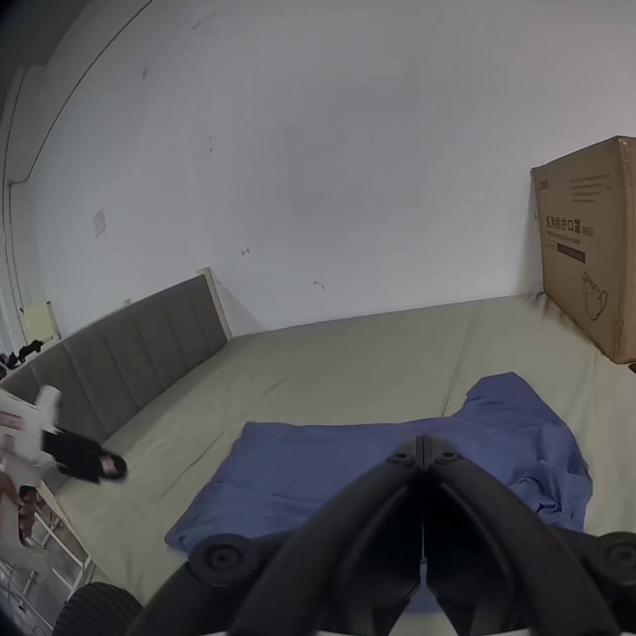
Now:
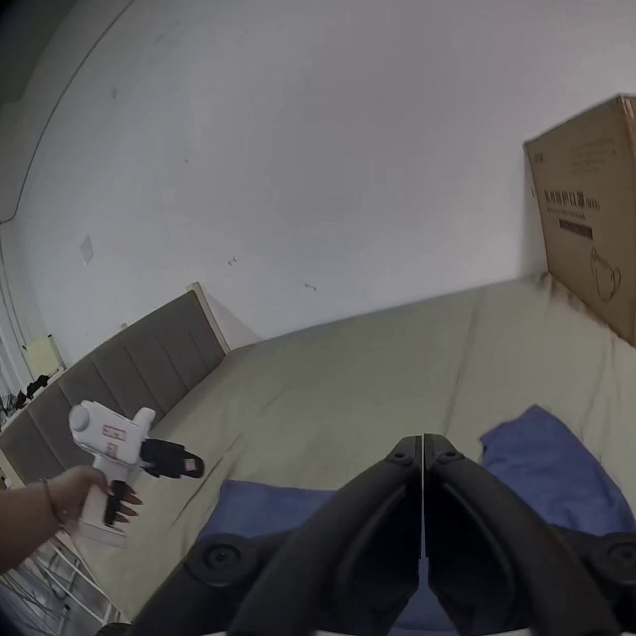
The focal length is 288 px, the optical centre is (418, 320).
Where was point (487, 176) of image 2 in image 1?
[494, 198]
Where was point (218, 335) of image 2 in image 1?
[222, 321]
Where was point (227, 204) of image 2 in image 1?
[245, 197]
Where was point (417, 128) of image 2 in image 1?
[433, 146]
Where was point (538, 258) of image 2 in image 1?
[535, 278]
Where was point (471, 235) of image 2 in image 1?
[474, 251]
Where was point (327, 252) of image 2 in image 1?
[337, 254]
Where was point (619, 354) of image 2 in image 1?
[600, 368]
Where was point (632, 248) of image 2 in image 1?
[618, 273]
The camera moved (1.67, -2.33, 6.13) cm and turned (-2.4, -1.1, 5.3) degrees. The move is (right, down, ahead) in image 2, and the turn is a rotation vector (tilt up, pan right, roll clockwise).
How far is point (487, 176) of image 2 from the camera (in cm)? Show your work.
In image 1: (494, 198)
Lens distortion: too large to triangulate
Depth ≈ 92.3 cm
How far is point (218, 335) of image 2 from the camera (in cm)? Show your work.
In image 1: (222, 321)
Lens distortion: too large to triangulate
Depth ≈ 120.2 cm
